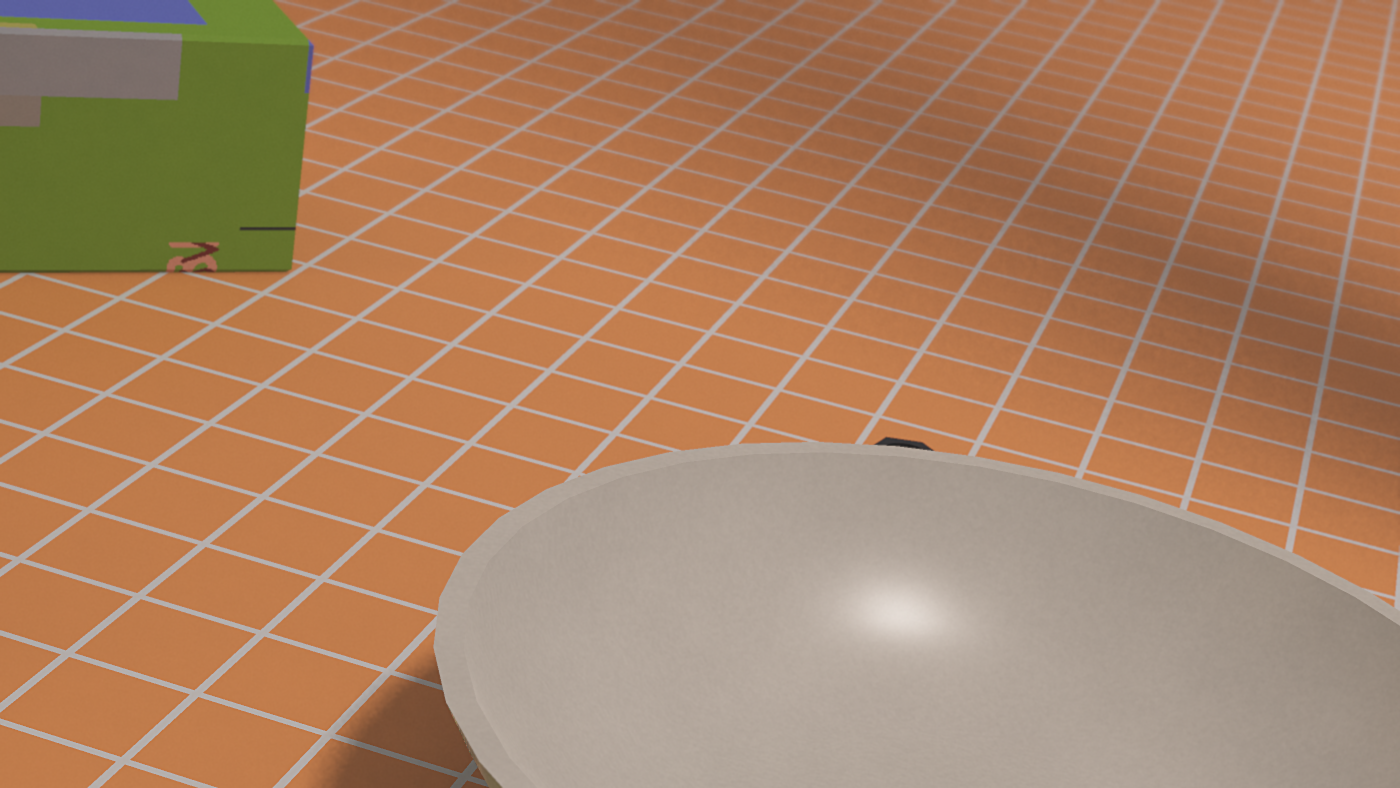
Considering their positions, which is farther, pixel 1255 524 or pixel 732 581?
pixel 1255 524

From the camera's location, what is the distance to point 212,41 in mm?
379

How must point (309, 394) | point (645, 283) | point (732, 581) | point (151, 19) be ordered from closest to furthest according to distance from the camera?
point (732, 581), point (309, 394), point (151, 19), point (645, 283)

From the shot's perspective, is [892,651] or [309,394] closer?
[892,651]

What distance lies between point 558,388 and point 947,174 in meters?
0.164

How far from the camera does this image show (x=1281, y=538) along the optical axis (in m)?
0.365

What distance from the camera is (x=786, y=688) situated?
28.7 cm

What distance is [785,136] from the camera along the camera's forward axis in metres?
0.520

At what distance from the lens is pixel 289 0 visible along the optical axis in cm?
55.8

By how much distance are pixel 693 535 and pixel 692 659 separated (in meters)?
0.016

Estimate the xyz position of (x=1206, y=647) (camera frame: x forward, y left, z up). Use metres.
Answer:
(0.292, -0.061, -0.030)

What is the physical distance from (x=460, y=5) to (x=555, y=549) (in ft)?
1.073

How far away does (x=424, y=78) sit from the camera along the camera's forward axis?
517 mm

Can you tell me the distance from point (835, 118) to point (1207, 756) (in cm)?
27.7

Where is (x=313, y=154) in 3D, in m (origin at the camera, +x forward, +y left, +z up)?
(0.459, 0.073, 0.045)

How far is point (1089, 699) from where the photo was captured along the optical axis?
0.959ft

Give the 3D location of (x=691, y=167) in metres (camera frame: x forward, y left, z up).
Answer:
(0.489, 0.002, 0.046)

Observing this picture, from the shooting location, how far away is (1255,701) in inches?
11.27

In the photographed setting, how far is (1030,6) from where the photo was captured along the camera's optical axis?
676mm

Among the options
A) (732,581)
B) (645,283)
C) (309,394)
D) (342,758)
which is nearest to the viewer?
(342,758)

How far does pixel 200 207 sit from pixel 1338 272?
0.234m

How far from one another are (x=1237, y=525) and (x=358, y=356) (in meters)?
0.136

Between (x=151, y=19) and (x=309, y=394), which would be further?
(x=151, y=19)
